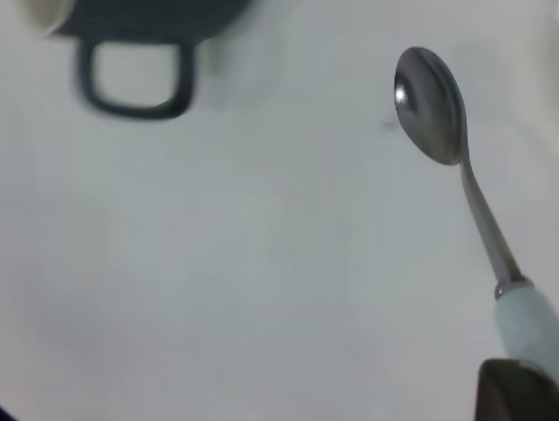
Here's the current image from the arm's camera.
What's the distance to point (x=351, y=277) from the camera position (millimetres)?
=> Roughly 343 mm
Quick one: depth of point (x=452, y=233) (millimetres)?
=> Roughly 296 mm
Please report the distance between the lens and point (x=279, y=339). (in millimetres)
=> Roughly 393 mm
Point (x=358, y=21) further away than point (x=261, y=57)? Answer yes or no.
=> No
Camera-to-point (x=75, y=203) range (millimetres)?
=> Roughly 567 mm
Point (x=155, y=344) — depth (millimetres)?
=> Roughly 503 mm
